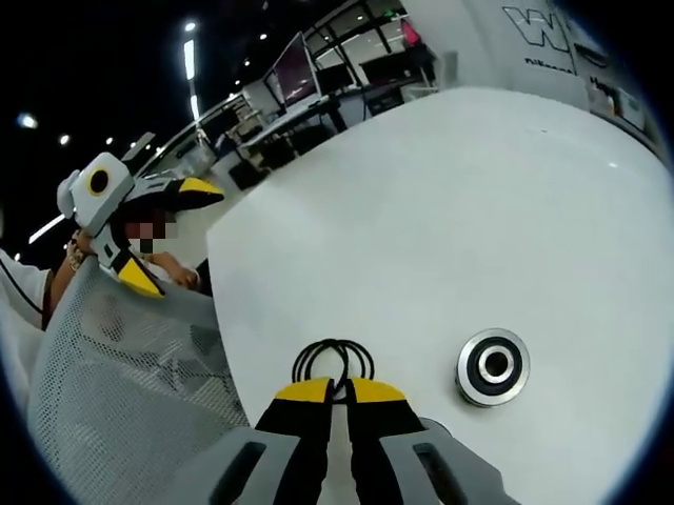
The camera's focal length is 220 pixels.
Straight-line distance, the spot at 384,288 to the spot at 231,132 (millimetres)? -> 3986 mm.
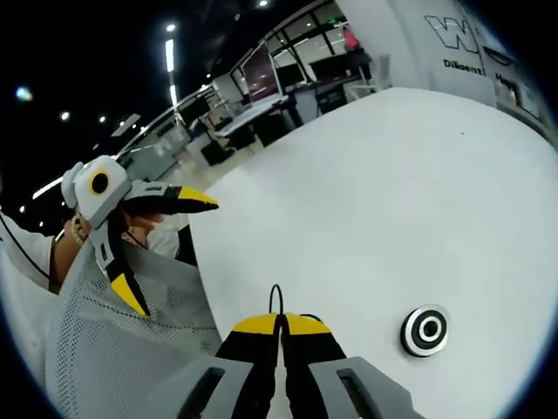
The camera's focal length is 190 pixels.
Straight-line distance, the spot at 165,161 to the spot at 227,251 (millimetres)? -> 5494 mm.
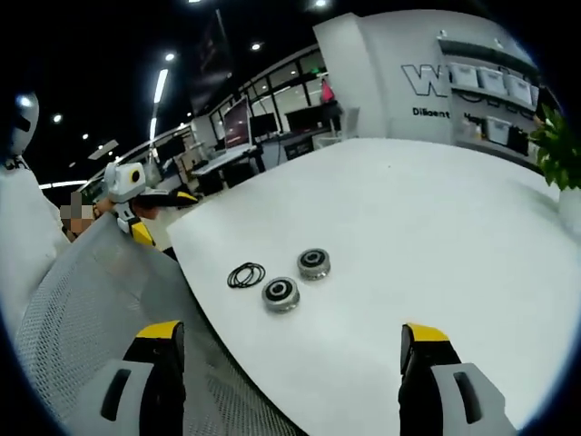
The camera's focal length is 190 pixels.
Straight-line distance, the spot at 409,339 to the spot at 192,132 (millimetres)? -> 6004 mm.
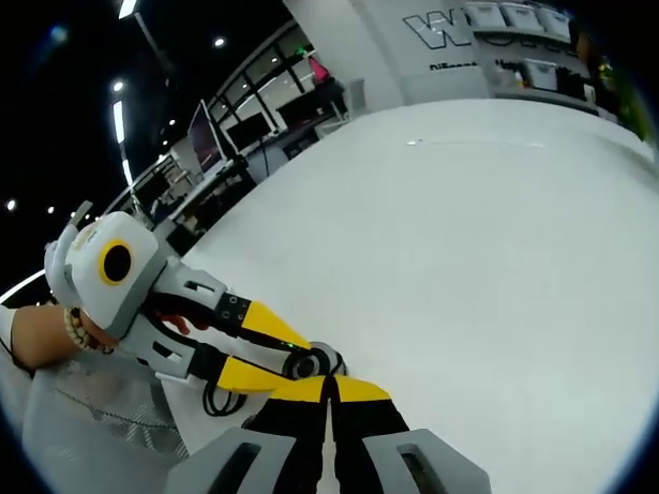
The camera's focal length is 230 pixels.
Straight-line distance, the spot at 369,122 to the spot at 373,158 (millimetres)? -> 465 mm.
